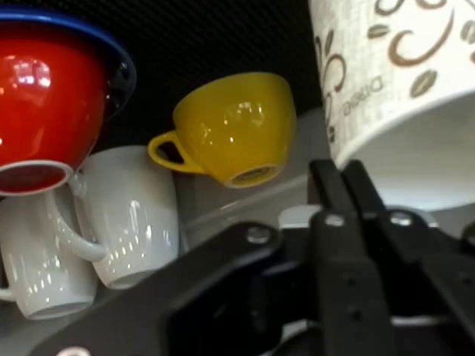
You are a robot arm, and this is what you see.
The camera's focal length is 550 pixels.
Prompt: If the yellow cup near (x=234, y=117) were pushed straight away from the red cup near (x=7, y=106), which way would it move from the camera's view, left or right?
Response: Right.

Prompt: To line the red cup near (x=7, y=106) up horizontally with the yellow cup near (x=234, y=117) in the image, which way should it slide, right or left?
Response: Right.

